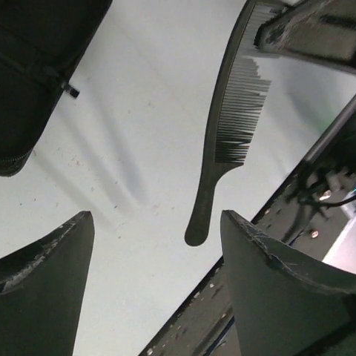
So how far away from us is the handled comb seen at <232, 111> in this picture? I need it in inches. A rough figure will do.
Estimated at 9 inches.
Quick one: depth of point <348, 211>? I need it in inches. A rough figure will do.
The depth is 19 inches.
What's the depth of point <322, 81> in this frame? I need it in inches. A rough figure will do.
It's roughly 18 inches from the lens.
